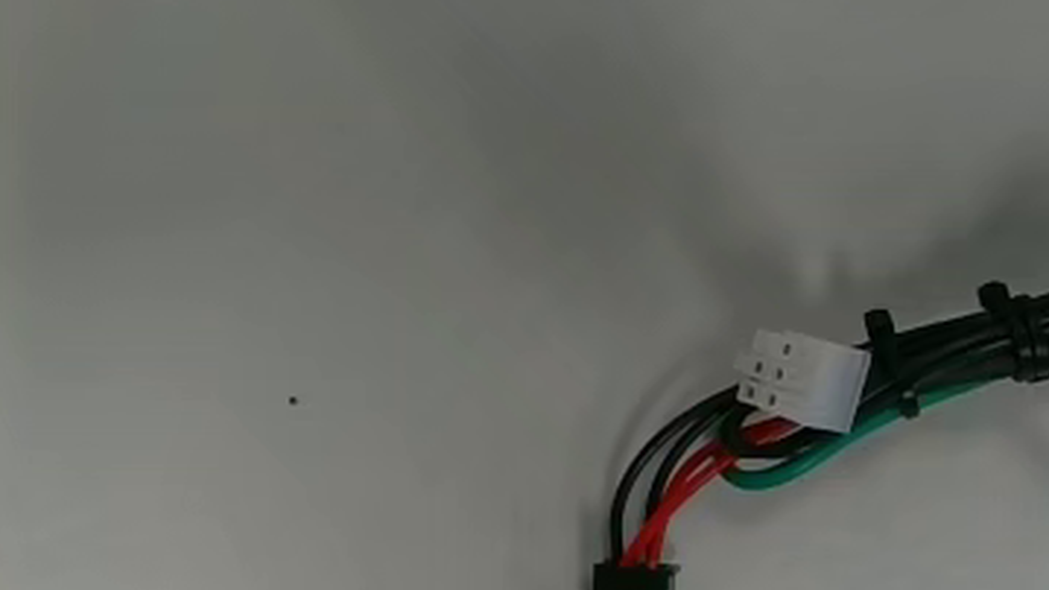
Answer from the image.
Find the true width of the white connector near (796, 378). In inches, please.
0.5 inches
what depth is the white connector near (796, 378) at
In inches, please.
7.2 inches
